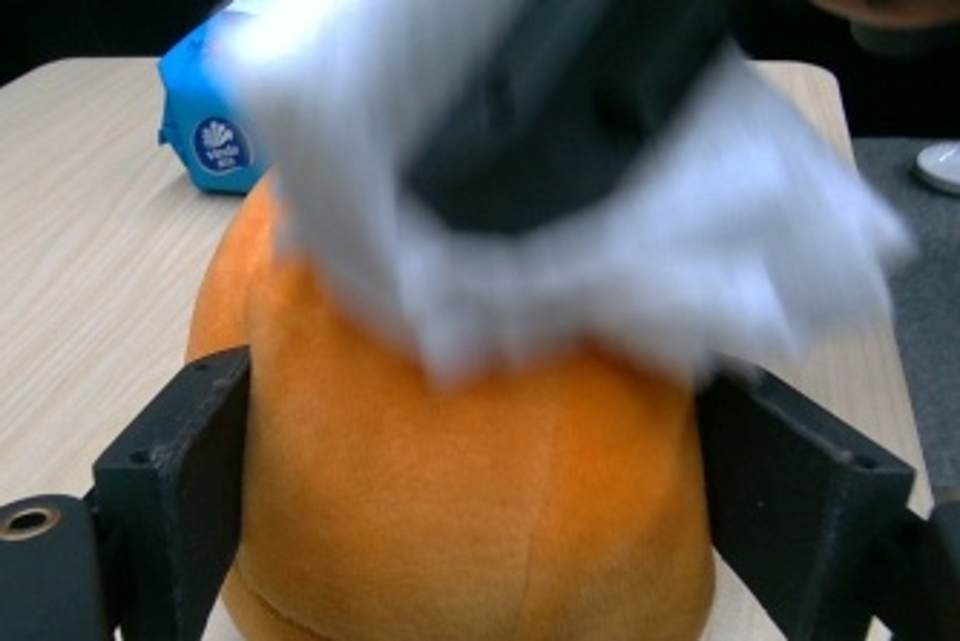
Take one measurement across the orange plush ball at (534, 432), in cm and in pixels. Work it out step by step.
Actual size ≈ 5.9 cm
Opposite edges: (249, 435), (694, 431)
Size in pixels = √((694 − 249)² + (435 − 431)²) = 445 px
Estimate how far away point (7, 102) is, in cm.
47.6
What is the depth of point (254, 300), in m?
0.085
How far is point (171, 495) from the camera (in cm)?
6.4
